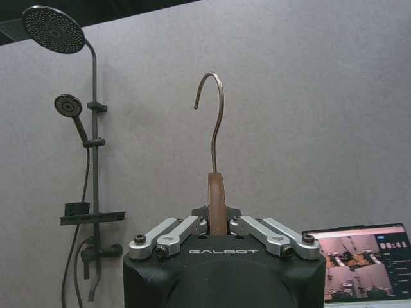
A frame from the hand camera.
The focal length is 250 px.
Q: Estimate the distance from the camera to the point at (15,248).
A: Approx. 4.2 feet
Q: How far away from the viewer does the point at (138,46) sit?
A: Approx. 4.4 feet
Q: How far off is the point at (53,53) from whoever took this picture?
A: Approx. 4.7 feet
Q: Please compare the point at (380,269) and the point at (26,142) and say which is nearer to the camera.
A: The point at (380,269)
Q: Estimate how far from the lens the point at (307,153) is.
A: Approx. 3.6 feet
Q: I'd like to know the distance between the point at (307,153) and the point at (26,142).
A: Approx. 4.8 feet
